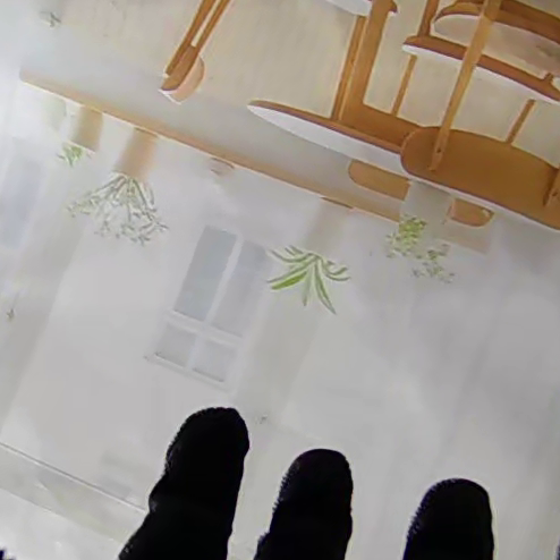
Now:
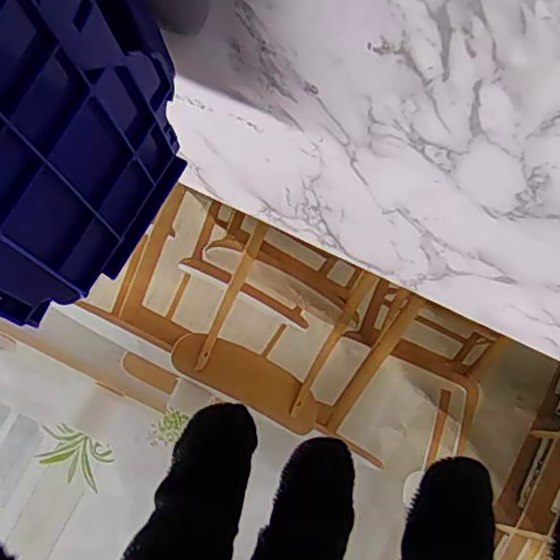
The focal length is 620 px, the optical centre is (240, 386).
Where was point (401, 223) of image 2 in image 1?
out of view
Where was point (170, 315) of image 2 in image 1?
[396, 110]
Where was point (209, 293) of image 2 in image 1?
[439, 75]
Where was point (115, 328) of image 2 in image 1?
[335, 135]
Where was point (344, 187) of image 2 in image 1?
out of view
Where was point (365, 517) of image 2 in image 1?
out of view
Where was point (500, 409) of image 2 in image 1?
out of view
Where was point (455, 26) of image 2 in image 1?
out of view
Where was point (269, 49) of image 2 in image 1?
out of view
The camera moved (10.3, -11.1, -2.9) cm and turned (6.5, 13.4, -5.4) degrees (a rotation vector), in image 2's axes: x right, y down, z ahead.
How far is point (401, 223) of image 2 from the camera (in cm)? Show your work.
In image 1: out of view, so can't triangulate
Depth ≈ 34.7 cm
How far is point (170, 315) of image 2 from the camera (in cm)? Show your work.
In image 1: (396, 110)
Lens distortion: small
Corrected for the turn = (396, 110) rotated by (-6.5, -13.4, 5.4) degrees = (265, 206)
Disparity in y = 206 − 315 = -109 px
Pixels from centre = 206 − 386 = -180 px
Depth = (focal length × move down − pixels from centre × move ahead) / disparity = (620 × (-11.1) − (-180) × (-2.9)) / (-109) = (-6882 − 522) / (-109) = -7404 / (-109) = 67.9 cm
